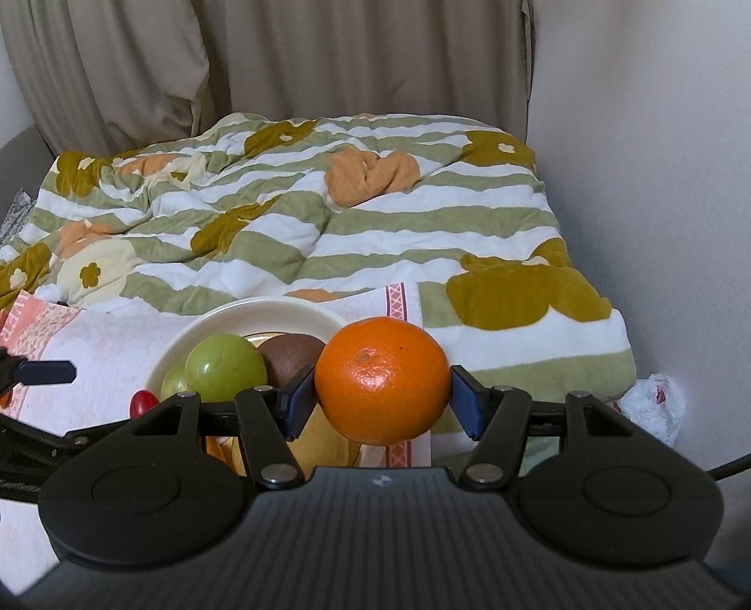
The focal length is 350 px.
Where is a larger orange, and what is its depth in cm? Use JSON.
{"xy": [381, 373], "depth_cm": 11.4}
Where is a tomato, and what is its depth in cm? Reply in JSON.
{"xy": [141, 401], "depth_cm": 20.3}
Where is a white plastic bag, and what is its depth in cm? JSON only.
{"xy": [655, 405], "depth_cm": 44.7}
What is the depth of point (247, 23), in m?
0.883
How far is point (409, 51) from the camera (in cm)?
101.4
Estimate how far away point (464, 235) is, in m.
0.637
